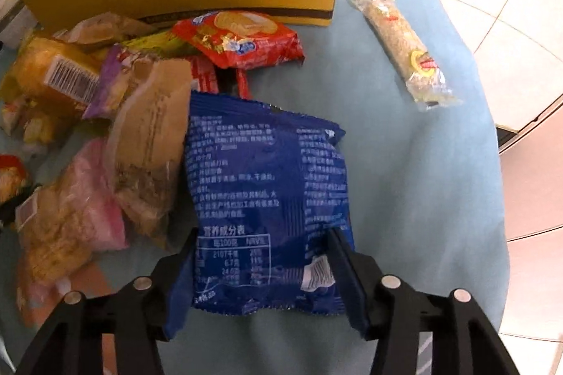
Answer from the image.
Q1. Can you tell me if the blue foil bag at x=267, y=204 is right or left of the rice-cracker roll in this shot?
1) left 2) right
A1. 1

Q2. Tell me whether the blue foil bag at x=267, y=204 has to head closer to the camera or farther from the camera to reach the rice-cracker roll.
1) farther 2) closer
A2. 1

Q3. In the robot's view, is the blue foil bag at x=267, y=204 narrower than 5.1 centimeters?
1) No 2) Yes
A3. 1

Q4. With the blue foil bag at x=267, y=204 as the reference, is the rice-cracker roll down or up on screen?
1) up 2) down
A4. 1

